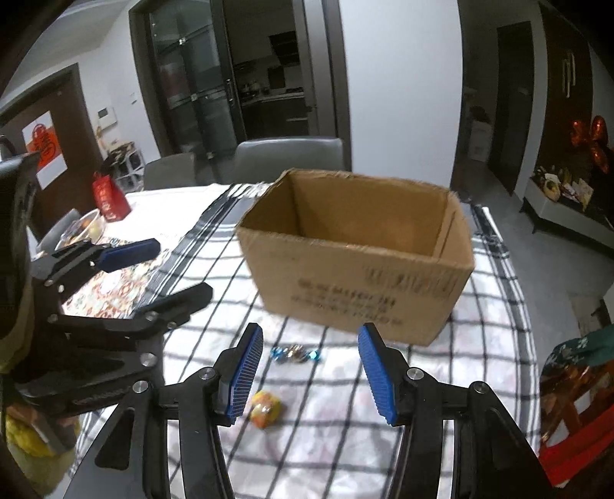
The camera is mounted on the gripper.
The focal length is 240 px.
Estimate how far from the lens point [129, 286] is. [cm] 41.1 centimeters.
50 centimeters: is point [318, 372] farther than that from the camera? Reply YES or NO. NO.
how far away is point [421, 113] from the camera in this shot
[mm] 930 millimeters.
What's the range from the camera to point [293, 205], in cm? 35.7 centimeters.
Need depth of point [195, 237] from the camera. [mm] 496 millimeters.
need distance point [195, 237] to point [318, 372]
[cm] 40.5 centimeters.
